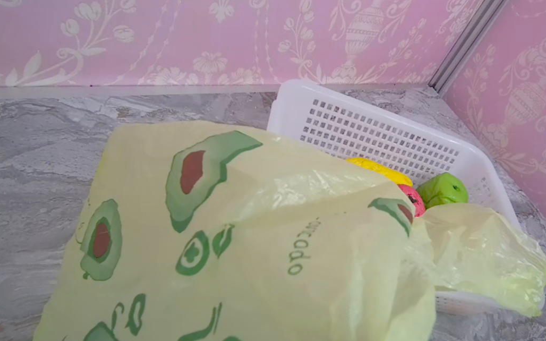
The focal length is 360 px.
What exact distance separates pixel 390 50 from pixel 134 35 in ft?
1.568

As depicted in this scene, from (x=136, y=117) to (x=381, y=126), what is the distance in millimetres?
330

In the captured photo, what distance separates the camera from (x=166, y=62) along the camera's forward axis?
0.571 meters

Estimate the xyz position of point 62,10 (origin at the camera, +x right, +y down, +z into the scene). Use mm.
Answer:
(-230, -172, 477)

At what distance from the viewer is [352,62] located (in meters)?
0.715

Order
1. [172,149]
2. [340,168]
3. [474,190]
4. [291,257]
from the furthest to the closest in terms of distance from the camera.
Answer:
[474,190] > [172,149] > [340,168] > [291,257]

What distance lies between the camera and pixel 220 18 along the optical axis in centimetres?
54.7

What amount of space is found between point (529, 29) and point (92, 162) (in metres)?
0.827

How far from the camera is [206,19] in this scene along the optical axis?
0.540m

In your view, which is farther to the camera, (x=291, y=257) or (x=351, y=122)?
(x=351, y=122)

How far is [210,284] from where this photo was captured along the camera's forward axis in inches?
4.93

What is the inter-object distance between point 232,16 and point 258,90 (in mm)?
120

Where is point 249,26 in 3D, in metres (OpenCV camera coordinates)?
(-0.030, -0.208, 0.573)

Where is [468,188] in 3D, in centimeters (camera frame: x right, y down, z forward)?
(30.8, 2.6, 51.3)

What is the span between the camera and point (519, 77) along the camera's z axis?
0.706 m

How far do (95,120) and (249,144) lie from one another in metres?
0.411

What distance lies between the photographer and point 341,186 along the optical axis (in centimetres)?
12.8

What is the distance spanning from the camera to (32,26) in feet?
1.575

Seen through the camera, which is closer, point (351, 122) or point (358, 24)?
point (351, 122)

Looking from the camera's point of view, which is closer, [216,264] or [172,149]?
[216,264]

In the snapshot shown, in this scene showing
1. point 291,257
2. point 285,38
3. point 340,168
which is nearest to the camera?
point 291,257

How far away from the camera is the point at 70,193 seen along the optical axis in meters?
0.432

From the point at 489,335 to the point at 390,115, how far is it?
32.0 cm
